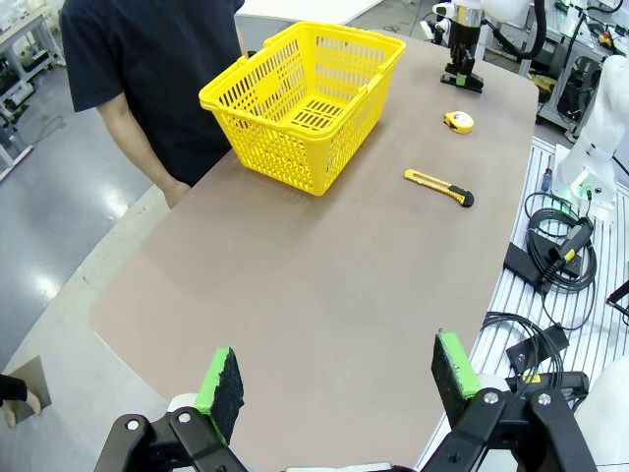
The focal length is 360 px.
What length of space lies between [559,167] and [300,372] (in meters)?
0.896

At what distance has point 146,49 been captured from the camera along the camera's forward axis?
59.0cm

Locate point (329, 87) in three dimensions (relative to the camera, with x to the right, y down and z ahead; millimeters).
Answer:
(40, -354, 783)

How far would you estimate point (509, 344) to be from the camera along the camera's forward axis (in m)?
0.618

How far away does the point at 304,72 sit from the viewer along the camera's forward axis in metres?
0.762

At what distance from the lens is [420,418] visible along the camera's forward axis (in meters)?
0.441

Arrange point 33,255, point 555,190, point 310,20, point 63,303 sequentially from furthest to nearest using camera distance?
point 33,255 → point 63,303 → point 310,20 → point 555,190

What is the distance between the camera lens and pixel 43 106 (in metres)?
2.751

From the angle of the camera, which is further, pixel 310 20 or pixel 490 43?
pixel 490 43

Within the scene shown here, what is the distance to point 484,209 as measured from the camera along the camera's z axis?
62.6cm

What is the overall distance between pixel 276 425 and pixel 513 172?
0.668 metres

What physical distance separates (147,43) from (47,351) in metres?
1.578

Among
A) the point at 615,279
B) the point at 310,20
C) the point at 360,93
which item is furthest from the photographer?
the point at 310,20

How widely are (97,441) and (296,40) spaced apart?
1.621 m

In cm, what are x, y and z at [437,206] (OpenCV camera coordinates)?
(23.3, -6.1, 63.5)

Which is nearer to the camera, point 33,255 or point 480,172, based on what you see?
point 480,172

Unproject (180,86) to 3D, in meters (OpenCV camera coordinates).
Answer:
(-0.290, -0.335, 0.696)

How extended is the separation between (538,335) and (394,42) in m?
0.654

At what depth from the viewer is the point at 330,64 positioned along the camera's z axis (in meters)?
0.737

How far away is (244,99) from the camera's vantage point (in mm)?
641

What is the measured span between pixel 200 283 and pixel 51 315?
4.940 ft

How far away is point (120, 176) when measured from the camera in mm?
2050
